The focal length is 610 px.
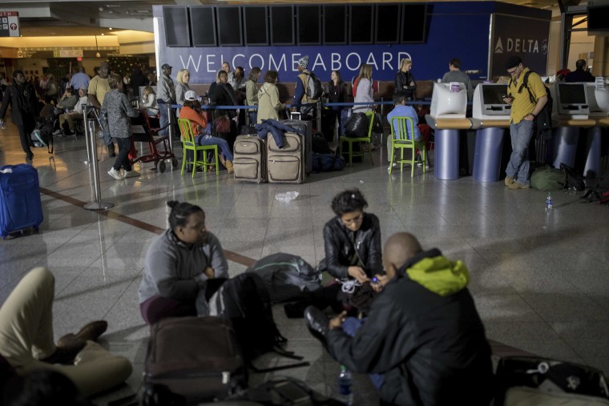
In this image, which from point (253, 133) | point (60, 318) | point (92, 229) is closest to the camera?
point (60, 318)

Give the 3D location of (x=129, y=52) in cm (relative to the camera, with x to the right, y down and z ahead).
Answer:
(-840, -722, 2905)

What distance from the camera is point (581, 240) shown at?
618 centimetres

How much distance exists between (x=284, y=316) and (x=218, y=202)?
12.8 feet

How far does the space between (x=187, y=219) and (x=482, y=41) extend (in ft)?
46.8

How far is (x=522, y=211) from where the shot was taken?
7402 millimetres

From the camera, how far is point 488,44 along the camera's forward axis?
52.9ft

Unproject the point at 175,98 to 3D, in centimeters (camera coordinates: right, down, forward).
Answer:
(-275, -223, 1285)

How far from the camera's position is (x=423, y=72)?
53.1 ft

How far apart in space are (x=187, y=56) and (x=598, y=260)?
496 inches

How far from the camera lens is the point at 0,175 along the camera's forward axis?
20.1 feet

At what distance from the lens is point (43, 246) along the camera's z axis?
6.16m

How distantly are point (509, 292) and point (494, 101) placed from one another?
206 inches

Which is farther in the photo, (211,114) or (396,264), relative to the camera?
(211,114)

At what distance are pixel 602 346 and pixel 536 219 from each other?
3345 millimetres

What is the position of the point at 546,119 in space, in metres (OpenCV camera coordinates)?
(3.32, -1.14, 8.30)

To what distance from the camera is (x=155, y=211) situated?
24.9 feet

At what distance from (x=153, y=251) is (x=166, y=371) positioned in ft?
3.38

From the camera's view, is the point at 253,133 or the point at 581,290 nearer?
the point at 581,290

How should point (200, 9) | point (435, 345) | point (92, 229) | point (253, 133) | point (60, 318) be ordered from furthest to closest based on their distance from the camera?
point (200, 9)
point (253, 133)
point (92, 229)
point (60, 318)
point (435, 345)

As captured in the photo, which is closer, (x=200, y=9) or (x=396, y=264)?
(x=396, y=264)

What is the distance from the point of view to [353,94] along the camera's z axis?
13.6 m

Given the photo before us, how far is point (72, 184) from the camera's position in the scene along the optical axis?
31.3ft
